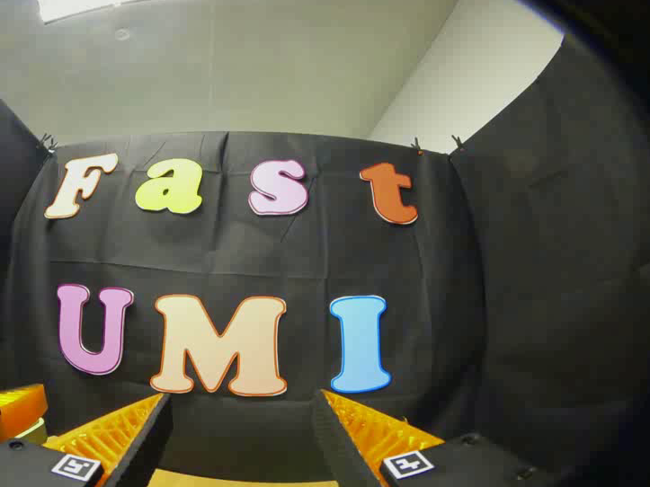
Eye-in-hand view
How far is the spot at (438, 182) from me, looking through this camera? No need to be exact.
Around 1.08 m

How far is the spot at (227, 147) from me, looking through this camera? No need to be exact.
Around 1.01 m

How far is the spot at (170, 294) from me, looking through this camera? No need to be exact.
Around 0.70 m

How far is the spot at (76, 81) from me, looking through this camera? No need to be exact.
Around 1.31 m

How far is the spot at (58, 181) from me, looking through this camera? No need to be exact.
Around 0.77 m

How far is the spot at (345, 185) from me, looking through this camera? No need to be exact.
Around 1.01 m

